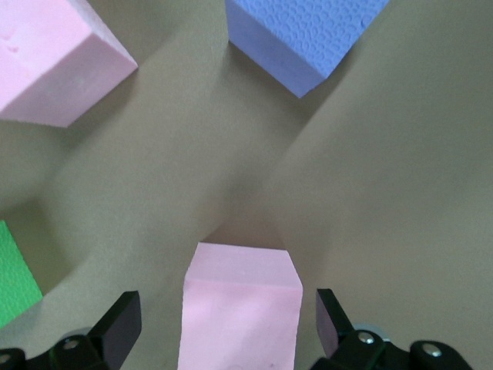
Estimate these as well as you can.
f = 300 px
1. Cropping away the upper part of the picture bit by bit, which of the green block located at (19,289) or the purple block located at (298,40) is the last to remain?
The green block.
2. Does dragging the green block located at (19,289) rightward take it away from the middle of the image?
No.
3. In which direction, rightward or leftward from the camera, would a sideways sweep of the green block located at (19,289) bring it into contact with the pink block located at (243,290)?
Rightward.
